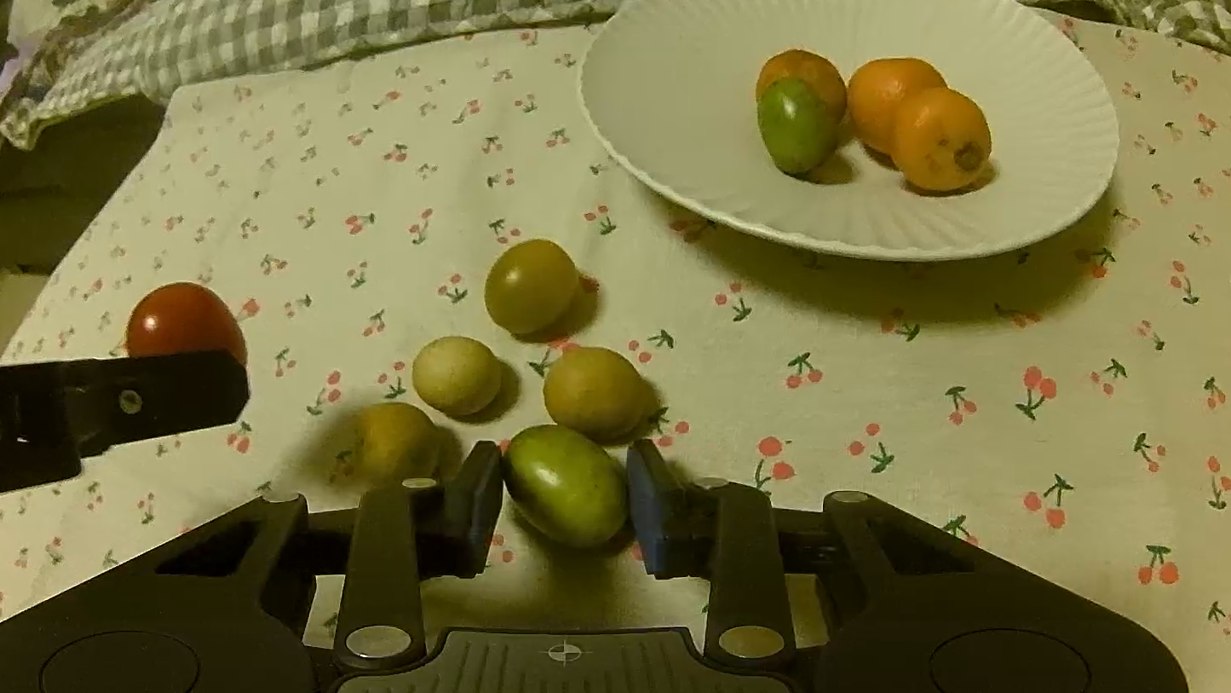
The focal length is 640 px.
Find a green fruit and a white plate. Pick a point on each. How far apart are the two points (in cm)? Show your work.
Green fruit: at (563, 481), depth ≈ 13.2 cm
White plate: at (667, 77), depth ≈ 24.8 cm
Offset across the image ≈ 13.7 cm
Depth offset = 24.8 - 13.2 = 11.6 cm
Distance = √(offset across the image² + depth offset²) = √(13.7² + 11.6²) = 18.0 cm
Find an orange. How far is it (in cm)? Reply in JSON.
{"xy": [941, 138], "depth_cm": 17.1}
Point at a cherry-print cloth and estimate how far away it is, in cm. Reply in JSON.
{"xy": [1050, 400], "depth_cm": 14.7}
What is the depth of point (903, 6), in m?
0.248
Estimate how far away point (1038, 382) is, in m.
0.152
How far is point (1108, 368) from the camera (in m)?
0.146
